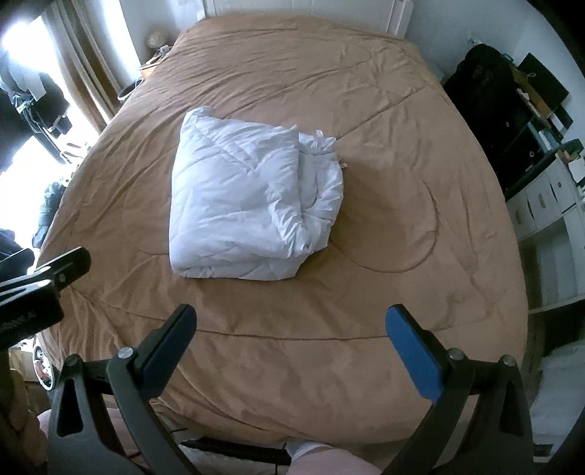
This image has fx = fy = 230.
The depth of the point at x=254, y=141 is 456 mm.
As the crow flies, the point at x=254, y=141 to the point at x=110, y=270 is 545 mm.
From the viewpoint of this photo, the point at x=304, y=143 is 478 mm away.
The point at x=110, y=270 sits 506 mm from the camera.
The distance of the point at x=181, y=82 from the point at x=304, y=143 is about 841 mm.
